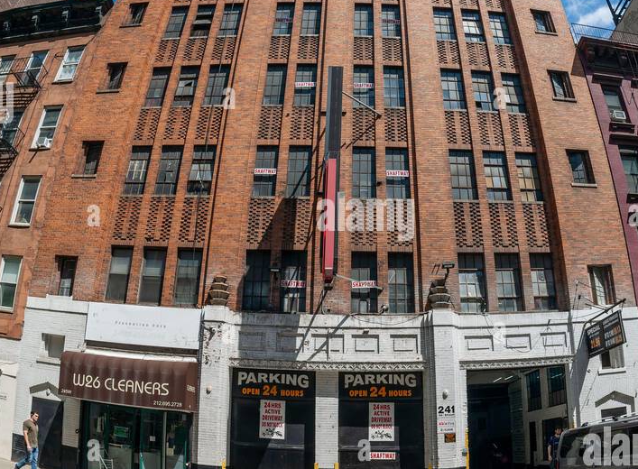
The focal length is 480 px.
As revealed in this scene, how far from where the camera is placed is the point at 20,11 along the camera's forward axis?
91.1 feet

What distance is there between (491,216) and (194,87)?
1468 centimetres

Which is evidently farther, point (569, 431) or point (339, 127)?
point (339, 127)

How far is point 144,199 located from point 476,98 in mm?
15257

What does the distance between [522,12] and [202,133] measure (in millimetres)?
16587

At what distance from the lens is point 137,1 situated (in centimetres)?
2641

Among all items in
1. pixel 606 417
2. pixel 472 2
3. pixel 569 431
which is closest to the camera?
pixel 569 431

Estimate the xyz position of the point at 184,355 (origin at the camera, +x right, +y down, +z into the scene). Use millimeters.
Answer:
(-4887, 4566, 18316)

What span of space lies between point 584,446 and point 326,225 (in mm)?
10630

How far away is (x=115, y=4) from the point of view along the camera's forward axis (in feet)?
86.8

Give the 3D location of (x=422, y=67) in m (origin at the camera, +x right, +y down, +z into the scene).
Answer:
(4.85, -7.58, 21.99)

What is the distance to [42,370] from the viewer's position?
775 inches

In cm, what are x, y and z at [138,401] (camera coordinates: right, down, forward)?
(-614, 585, 1713)

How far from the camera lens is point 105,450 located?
18319 mm

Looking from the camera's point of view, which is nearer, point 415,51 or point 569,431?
point 569,431

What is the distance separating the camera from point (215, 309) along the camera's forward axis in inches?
713

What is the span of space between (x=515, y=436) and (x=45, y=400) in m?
19.5

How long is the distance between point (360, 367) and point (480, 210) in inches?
317

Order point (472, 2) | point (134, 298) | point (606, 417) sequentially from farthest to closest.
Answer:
point (472, 2)
point (134, 298)
point (606, 417)

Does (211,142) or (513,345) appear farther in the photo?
(211,142)

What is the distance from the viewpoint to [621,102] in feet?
73.3

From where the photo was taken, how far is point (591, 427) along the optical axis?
11946mm

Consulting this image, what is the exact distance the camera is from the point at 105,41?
2548 centimetres
